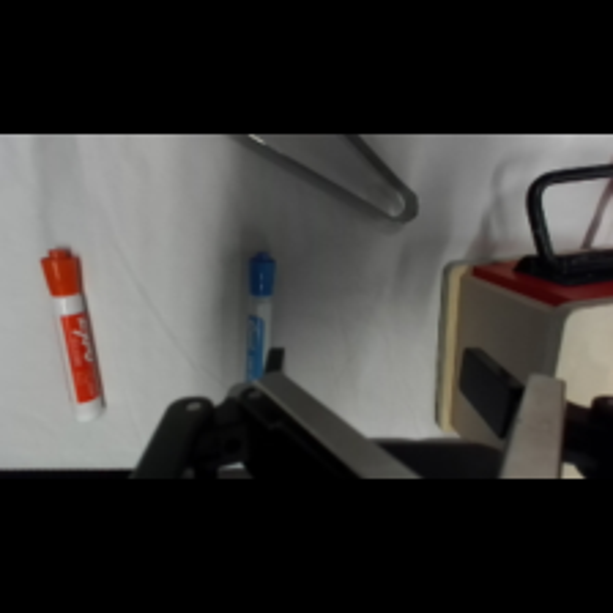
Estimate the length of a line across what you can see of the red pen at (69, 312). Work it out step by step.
Actual size ≈ 12.4 cm
Edges: (59, 251), (88, 418)
Size in pixels = √((88 − 59)² + (418 − 251)²) = 169 px
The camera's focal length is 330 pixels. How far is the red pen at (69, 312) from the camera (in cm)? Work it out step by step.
Distance from the camera = focal length × actual size / size in pixels = 330 × 12.4 / 169 = 24.2 cm
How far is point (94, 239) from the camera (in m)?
0.217
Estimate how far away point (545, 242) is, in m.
0.204
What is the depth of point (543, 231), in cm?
20.3
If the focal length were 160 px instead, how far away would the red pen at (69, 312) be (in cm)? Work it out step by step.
Distance from the camera = focal length × actual size / size in pixels = 160 × 12.4 / 169 = 11.7 cm
